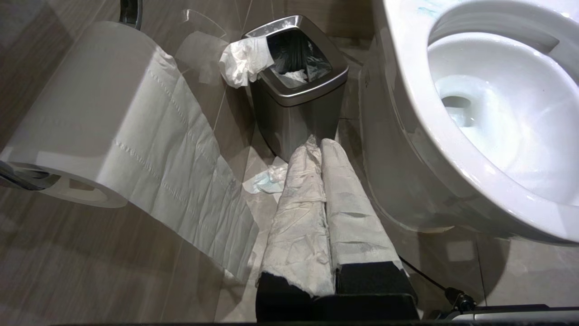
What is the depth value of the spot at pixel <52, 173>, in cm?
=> 14.7 centimetres
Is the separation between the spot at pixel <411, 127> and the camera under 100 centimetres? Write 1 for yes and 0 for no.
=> 1
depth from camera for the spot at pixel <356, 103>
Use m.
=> 0.926 metres
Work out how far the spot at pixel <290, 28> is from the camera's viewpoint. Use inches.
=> 26.5 inches
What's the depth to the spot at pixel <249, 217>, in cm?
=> 48.3 centimetres
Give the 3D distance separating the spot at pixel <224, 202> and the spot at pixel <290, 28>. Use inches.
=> 19.4 inches
